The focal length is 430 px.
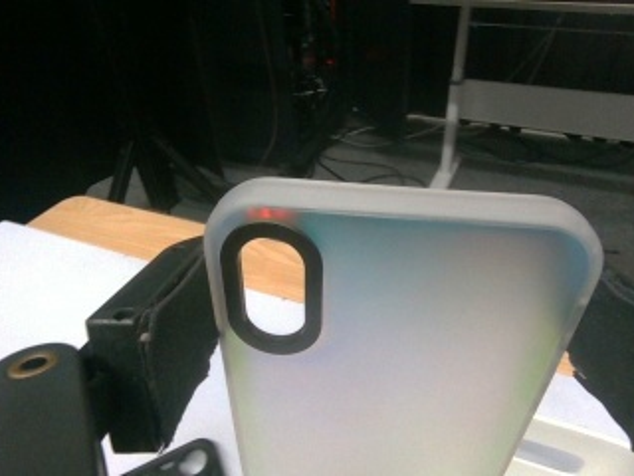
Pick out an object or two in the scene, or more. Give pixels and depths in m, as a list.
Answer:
- white metal stand (577, 98): 1.349 m
- case (399, 336): 0.080 m

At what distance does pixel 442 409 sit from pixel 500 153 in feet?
6.379

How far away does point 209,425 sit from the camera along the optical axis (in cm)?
32.8

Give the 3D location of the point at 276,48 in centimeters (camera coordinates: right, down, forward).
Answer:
(-12.8, -60.7, 138.7)

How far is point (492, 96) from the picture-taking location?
146.4 centimetres

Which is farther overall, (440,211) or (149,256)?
(149,256)

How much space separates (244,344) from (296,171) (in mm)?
1710

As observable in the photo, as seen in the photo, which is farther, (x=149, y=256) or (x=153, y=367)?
(x=149, y=256)

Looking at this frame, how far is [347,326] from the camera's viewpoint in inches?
3.16

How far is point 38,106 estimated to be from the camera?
125.9cm

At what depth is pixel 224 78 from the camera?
147.2cm

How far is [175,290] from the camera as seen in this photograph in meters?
0.074

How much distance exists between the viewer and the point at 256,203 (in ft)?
0.230

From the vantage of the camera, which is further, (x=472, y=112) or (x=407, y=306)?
(x=472, y=112)

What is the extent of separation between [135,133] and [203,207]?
347mm

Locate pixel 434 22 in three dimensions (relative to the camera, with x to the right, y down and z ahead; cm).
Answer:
(46.5, -84.6, 166.0)

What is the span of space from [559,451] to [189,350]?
313mm

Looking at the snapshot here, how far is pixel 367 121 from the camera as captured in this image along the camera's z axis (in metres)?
2.144
